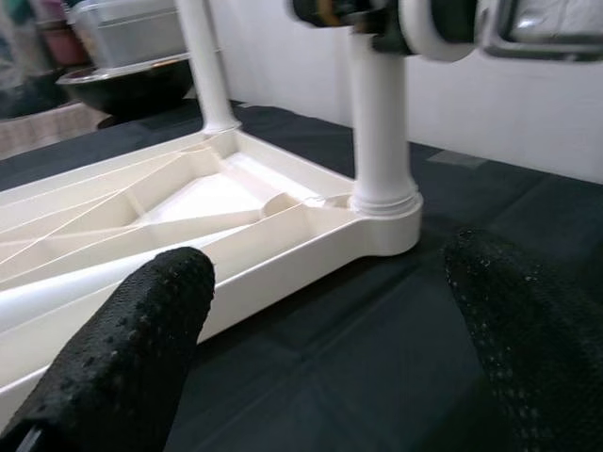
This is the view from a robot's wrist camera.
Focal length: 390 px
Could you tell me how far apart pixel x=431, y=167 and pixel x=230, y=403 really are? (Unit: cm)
34.5
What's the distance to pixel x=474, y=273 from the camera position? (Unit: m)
0.083
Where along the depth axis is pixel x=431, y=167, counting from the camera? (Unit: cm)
44.9
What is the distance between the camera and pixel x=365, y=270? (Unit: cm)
29.9
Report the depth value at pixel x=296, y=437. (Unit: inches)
7.8
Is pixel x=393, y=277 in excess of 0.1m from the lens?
Yes
